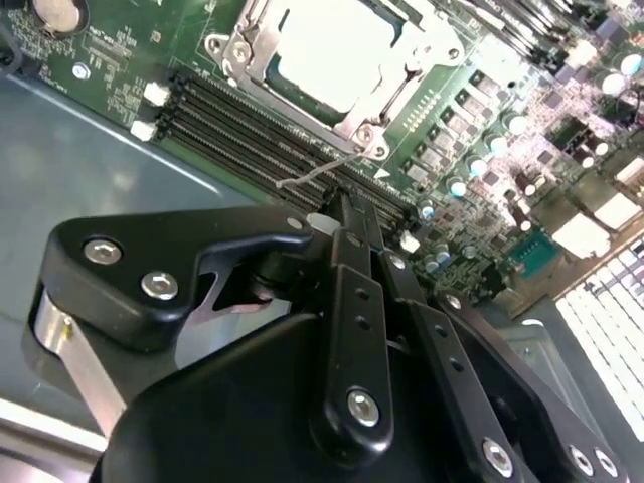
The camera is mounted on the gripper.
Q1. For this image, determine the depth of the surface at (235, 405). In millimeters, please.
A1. 63 millimeters

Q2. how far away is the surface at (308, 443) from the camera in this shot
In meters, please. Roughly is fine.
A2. 0.06 meters

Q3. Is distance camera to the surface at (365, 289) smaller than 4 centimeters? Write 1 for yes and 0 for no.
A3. 0

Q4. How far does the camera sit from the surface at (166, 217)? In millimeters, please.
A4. 91 millimeters

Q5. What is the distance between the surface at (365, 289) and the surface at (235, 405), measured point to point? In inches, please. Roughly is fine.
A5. 2 inches

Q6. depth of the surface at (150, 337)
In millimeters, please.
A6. 71 millimeters

